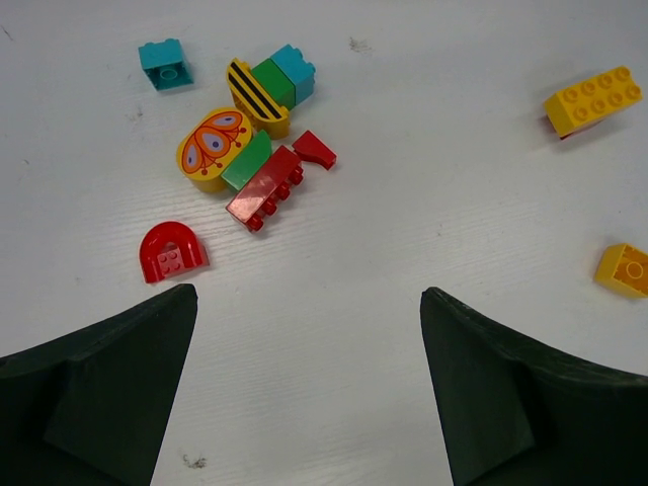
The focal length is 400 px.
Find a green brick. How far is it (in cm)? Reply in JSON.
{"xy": [268, 75], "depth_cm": 29.9}
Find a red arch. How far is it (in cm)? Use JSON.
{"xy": [167, 233], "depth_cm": 29.4}
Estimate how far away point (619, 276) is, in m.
0.300
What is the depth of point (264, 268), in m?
0.307
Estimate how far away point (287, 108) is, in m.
0.321
